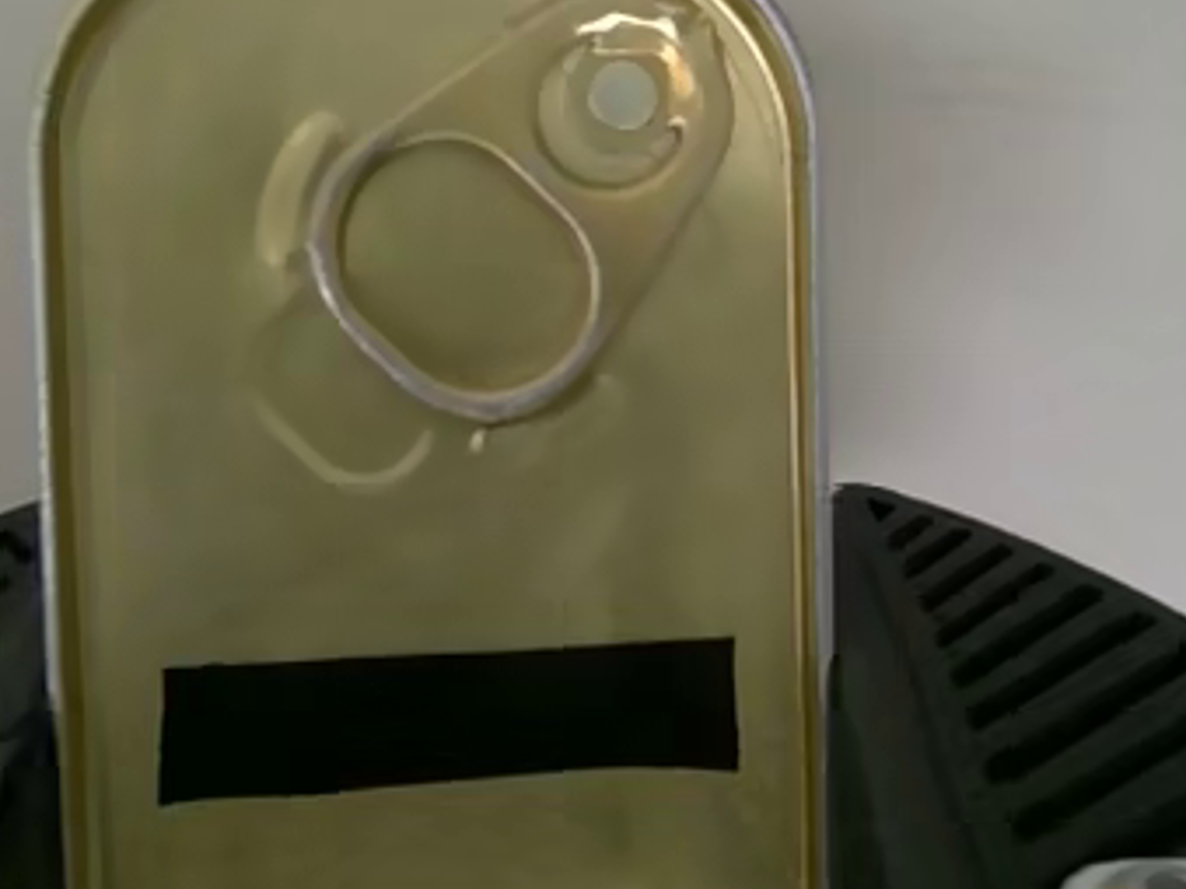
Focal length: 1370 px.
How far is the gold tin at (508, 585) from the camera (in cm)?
10.1
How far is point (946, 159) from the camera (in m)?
0.154
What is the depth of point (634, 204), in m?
0.101
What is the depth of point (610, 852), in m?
0.101
